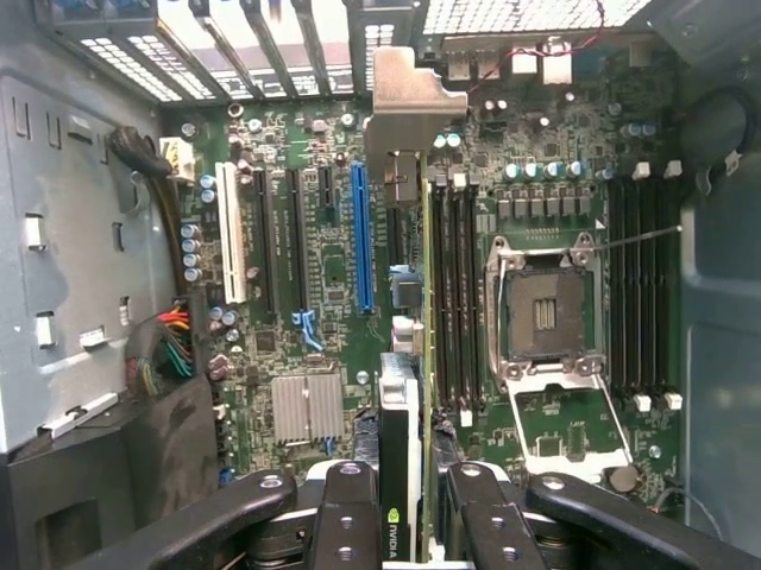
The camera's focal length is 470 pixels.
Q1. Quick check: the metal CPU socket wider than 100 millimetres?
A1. nope

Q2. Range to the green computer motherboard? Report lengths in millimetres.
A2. about 293 millimetres

